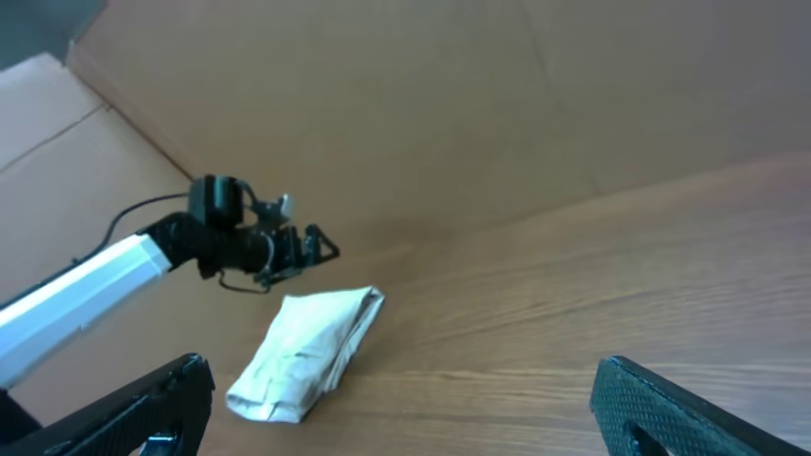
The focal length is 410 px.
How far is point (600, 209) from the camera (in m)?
0.765
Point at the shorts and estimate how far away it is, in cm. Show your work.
Location: (311, 348)
Endpoints: (262, 421), (341, 290)
Size in pixels = sqrt((341 - 262)**2 + (421 - 290)**2) = 153 px
Real size ~ 30.2 cm
Depth = focal length * real size / size in pixels = 410 * 30.2 / 153 = 80.9 cm
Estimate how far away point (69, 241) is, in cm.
90.6
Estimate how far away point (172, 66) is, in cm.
87.6
